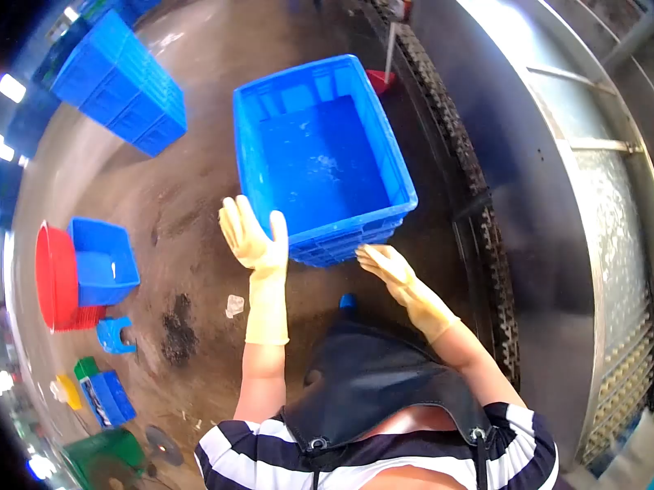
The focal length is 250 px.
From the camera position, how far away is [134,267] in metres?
1.674

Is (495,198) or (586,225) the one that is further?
(495,198)

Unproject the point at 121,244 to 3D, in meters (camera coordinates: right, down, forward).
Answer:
(-1.860, -0.007, 1.717)

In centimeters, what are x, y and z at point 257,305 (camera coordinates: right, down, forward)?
(-13.2, 11.3, 45.5)

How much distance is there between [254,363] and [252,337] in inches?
1.98

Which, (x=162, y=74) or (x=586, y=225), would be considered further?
(x=162, y=74)

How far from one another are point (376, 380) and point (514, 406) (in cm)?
18.9

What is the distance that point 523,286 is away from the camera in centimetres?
63.6

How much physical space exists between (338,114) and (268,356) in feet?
2.351

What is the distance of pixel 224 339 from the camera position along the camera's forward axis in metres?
1.453

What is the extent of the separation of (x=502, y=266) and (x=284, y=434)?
1.226 meters

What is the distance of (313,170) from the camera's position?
72.4 cm

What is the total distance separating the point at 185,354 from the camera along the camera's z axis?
1.493 metres

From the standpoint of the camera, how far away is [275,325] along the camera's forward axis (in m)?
0.452

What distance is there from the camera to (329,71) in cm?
63.1

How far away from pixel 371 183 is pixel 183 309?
1523mm

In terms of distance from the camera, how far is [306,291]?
148.7 cm

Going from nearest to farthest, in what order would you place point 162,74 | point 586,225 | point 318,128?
point 586,225, point 318,128, point 162,74

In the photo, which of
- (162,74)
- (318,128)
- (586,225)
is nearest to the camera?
(586,225)

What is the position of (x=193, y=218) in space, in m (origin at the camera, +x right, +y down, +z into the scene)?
(-0.919, -0.179, 1.569)

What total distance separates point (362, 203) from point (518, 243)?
1.768 ft

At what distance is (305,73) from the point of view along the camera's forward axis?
60.3 centimetres
